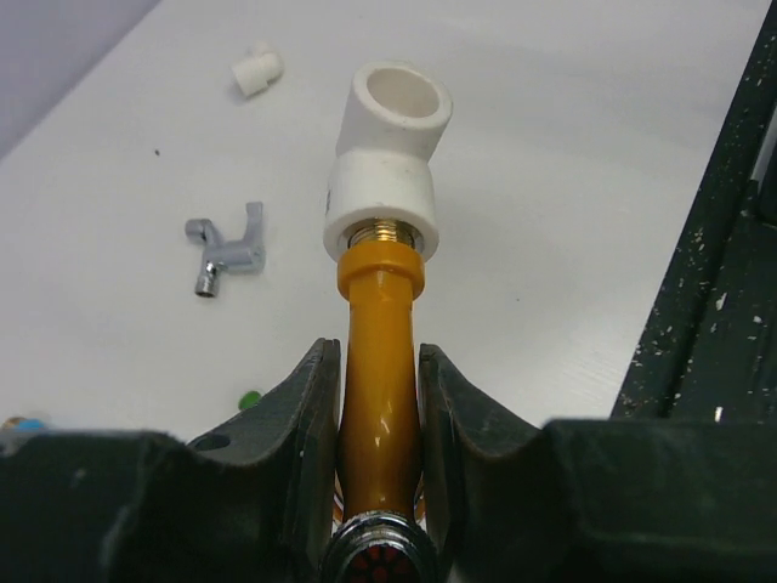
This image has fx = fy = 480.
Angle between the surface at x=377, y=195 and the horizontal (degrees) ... 9
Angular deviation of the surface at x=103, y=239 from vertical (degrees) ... 90
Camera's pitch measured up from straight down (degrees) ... 25
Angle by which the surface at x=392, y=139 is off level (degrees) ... 67
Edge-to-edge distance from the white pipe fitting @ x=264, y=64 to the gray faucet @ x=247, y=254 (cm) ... 15.9
